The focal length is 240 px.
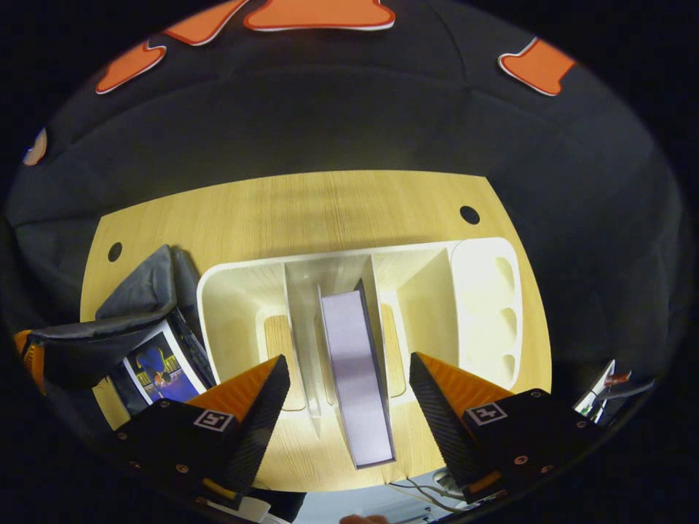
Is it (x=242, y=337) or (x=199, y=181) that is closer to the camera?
(x=242, y=337)

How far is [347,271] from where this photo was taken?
23.7 cm

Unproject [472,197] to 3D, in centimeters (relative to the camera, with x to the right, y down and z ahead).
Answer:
(31.3, -18.7, 51.4)

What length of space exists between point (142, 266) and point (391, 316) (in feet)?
1.483

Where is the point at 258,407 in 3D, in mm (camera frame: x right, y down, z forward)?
(-41, 75, 81)

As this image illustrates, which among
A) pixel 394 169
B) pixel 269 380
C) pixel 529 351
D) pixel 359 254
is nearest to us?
pixel 269 380

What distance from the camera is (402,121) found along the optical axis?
341mm

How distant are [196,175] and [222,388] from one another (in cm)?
47.6

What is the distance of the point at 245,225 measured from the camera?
1.381ft

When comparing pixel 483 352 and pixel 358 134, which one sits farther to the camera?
pixel 358 134

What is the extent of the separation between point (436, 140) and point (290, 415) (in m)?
0.650

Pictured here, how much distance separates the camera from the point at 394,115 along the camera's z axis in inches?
12.75

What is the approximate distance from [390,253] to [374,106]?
29.0 cm

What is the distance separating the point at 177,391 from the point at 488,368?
427 mm

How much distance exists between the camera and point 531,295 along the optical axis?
418mm

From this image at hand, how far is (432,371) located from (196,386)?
323 mm

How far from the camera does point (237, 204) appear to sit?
1.447 ft

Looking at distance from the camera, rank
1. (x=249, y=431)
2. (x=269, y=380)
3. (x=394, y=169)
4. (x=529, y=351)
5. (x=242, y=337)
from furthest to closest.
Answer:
(x=394, y=169) > (x=529, y=351) > (x=242, y=337) > (x=269, y=380) > (x=249, y=431)

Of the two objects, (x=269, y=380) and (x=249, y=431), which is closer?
(x=249, y=431)

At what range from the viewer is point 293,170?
1.539ft

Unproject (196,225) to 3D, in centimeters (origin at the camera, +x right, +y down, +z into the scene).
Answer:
(-32.7, -9.2, 41.6)

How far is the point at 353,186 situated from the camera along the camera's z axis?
484mm

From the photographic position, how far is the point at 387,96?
0.273 metres
